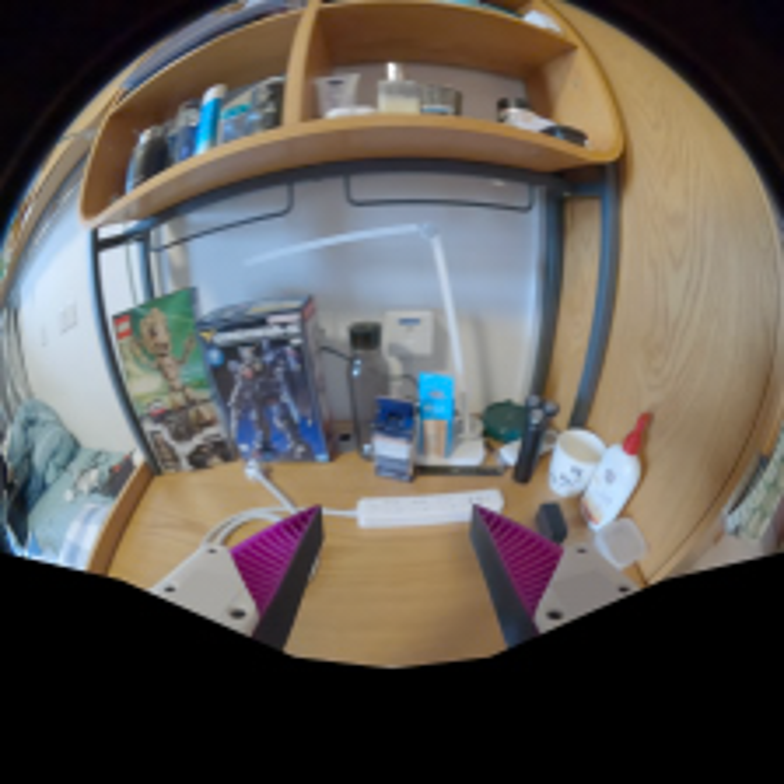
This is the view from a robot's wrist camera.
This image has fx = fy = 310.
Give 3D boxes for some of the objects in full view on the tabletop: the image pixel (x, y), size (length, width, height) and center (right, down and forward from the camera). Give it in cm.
white power strip: [432, 509]; [22.1, 3.9, 2.8]; [6.2, 18.6, 44.3] cm

